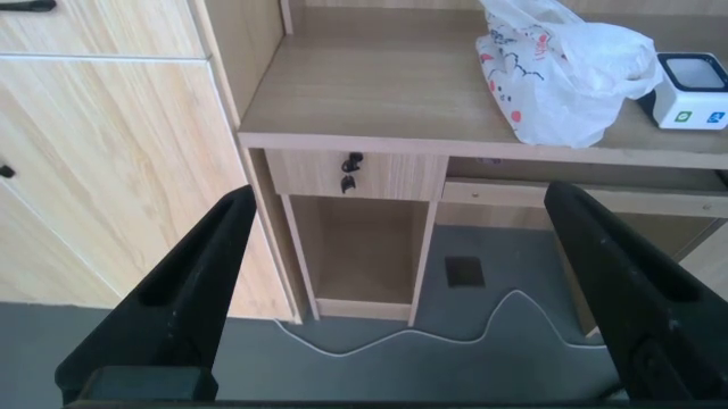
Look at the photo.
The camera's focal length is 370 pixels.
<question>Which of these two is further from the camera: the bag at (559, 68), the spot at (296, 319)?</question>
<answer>the spot at (296, 319)</answer>
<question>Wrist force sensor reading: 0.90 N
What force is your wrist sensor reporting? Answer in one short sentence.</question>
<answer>My wrist force sensor reads 0.90 N.</answer>
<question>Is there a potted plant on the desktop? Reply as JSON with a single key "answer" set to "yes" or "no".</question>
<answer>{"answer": "no"}</answer>
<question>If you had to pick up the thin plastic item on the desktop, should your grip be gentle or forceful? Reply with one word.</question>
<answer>Gentle</answer>
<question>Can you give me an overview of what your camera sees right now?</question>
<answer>I'm looking down at a light wood desk with a small drawer, an open compartment below it and a pull-out shelf beside it, next to a wooden cabinet. A white plastic bag with a colourful print and a small white and black device sit on the desktop. A pale cable runs across the grey floor, and my two dark gripper fingers are at the sides of the view.</answer>
